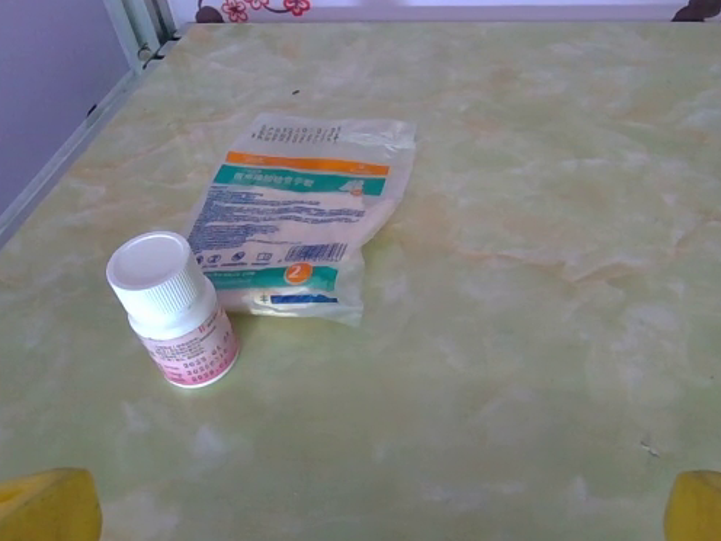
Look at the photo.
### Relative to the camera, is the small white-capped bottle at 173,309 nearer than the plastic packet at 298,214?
yes

